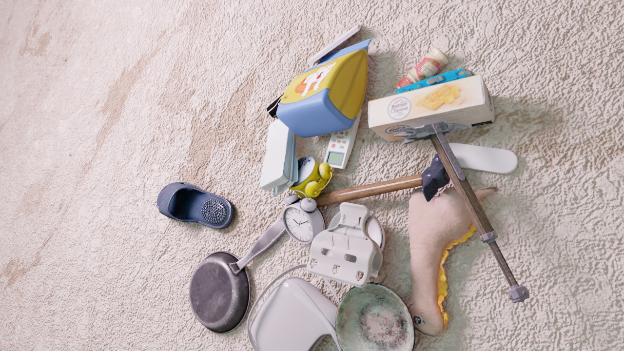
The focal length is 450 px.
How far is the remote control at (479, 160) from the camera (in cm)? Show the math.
Opposite edges: (454, 154), (517, 163)
Actual span across the view ≈ 11.6 cm
Apparent span = √((517 - 454)² + (163 - 154)²) = 64 px
Depth = focal length × actual span / apparent span = 450 × 11.6 / 64 = 81.6 cm
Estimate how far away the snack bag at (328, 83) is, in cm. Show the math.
Opposite edges: (275, 114), (367, 64)
Actual span across the view ≈ 22.1 cm
Apparent span = √((367 - 275)² + (114 - 64)²) = 105 px
Depth = focal length × actual span / apparent span = 450 × 22.1 / 105 = 94.7 cm
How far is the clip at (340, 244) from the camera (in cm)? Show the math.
Opposite edges: (346, 202), (346, 283)
Actual span across the view ≈ 14.9 cm
Apparent span = 283 - 202 = 81 px
Depth = focal length × actual span / apparent span = 450 × 14.9 / 81 = 82.8 cm
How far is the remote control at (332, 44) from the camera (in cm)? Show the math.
Opposite edges: (308, 64), (359, 25)
Actual span across the view ≈ 14.5 cm
Apparent span = √((359 - 308)² + (64 - 25)²) = 64 px
Depth = focal length × actual span / apparent span = 450 × 14.5 / 64 = 102.0 cm
